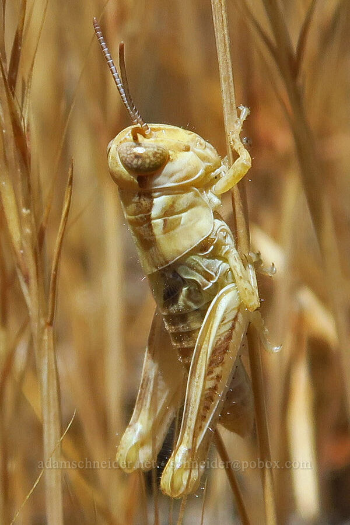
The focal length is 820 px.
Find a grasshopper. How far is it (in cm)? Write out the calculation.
Position in the image: (184, 291)
Edges: (97, 22), (198, 484)
Apparent span = √((198 - 97)² + (484 - 22)²) = 473 px
Physical span ≈ 2.1 cm
Distance = focal length · physical span / apparent span = 820 · 2.1 / 473 = 3.6 cm
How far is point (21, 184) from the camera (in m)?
0.031
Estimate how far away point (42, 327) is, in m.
0.031
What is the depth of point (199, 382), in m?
0.035
